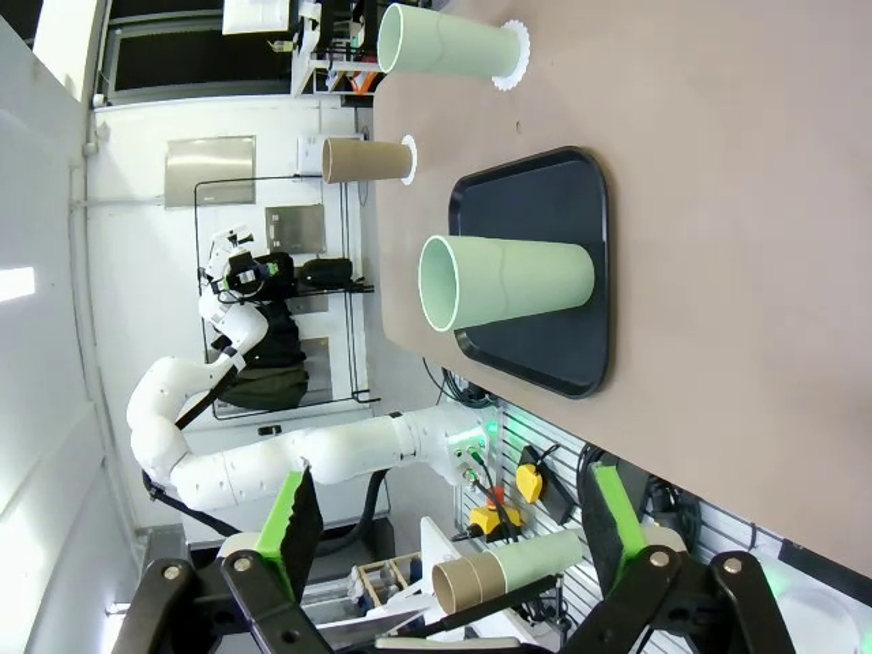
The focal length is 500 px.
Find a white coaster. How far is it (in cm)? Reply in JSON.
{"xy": [507, 82], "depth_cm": 56.1}
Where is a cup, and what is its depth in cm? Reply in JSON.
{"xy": [477, 279], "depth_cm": 41.0}
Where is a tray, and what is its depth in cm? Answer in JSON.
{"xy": [547, 196], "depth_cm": 53.0}
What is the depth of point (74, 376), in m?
3.216
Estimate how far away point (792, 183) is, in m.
0.265
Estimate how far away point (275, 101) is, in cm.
373.7
